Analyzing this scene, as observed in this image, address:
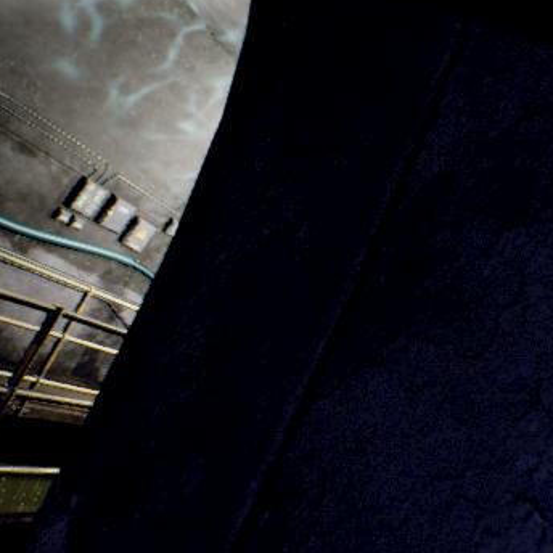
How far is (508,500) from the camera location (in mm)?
438

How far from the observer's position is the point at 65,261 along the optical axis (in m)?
6.58

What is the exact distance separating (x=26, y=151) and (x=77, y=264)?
143cm

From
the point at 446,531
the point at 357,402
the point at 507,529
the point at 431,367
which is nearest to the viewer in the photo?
the point at 507,529

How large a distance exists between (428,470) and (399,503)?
0.15ft

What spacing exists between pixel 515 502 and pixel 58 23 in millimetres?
5674

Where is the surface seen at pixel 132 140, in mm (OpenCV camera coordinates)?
(-1562, -1524, 6288)

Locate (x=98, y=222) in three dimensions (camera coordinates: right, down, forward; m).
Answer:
(-2.02, -0.61, 6.55)

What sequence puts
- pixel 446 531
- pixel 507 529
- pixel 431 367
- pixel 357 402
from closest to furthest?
pixel 507 529 < pixel 446 531 < pixel 431 367 < pixel 357 402

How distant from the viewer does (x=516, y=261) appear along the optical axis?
0.49 m

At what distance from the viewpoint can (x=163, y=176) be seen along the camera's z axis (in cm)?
676

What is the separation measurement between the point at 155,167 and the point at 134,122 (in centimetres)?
65

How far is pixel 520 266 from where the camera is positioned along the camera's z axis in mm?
489

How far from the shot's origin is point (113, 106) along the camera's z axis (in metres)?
5.91

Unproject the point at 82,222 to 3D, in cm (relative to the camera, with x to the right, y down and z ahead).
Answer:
(-216, -60, 643)

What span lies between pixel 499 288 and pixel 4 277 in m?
6.49

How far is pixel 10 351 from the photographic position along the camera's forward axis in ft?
21.3

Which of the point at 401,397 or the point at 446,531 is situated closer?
the point at 446,531

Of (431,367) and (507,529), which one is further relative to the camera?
(431,367)

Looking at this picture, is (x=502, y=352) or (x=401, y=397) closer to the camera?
(x=502, y=352)

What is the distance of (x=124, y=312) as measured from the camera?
24.1ft

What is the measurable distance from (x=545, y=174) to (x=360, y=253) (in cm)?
22

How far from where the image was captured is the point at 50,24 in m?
5.10
